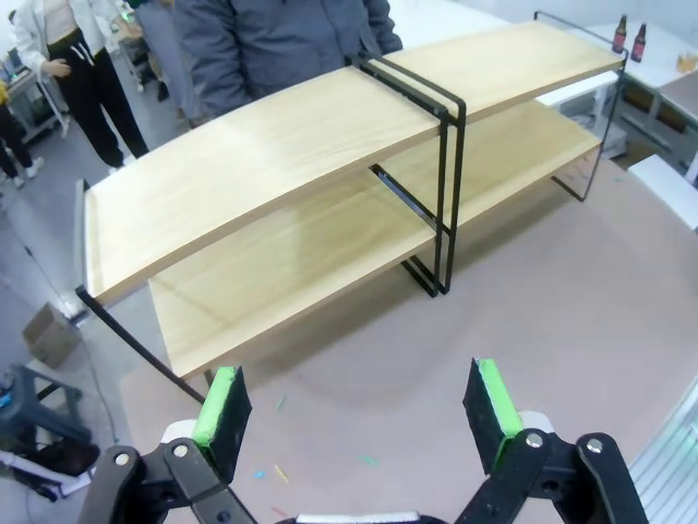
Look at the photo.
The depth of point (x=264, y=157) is 15.9 in.
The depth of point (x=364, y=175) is 25.5 in.
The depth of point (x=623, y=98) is 85.6 in.
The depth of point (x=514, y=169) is 23.5 in.
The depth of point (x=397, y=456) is 20.5 in.
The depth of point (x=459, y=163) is 17.3 in.
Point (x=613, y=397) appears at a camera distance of 20.0 in.
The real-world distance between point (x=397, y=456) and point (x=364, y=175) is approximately 17.5 in.
